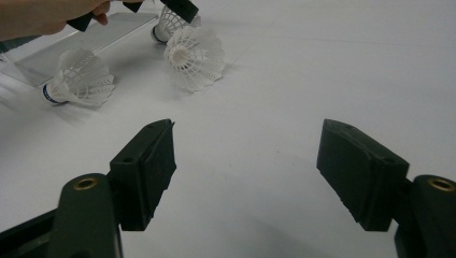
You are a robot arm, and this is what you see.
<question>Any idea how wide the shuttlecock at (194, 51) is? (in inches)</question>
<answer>My estimate is 2 inches.</answer>
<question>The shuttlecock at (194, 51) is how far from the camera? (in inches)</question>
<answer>That's 9 inches.</answer>
